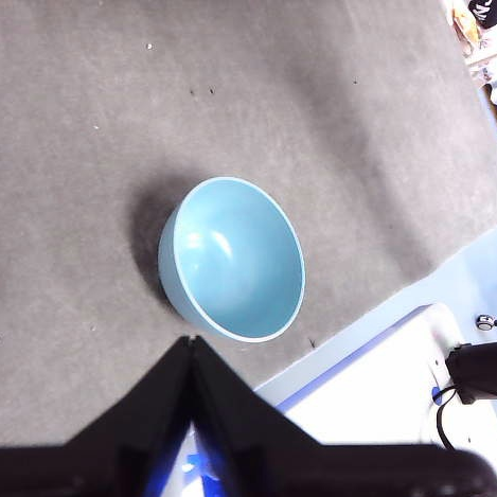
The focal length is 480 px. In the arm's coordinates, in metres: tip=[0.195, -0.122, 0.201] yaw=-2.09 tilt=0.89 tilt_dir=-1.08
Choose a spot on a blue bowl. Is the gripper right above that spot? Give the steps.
Blue bowl: pixel (230, 253)
Where the gripper would land: (6, 409)
Error right in the image: about 0.158 m
Error up in the image: about 0.123 m
Image right, in the arm's axes = (cos(yaw), sin(yaw)) = (cos(-2.09), sin(-2.09)) = (-0.496, -0.868)
Image up, in the arm's axes = (-sin(yaw), cos(yaw)) = (0.868, -0.496)
Move = error right * image right + error up * image up = 0.158 * (-0.496, -0.868) + 0.123 * (0.868, -0.496) = (0.028, -0.198) m
Goal = tip + move = (0.195, -0.122) + (0.028, -0.198) = (0.223, -0.320) m
Length of the move = sqrt(0.028^2 + (-0.198)^2) = 0.200 m
Lined up (within 0.02 m)? 0.200 >= 0.02, so no
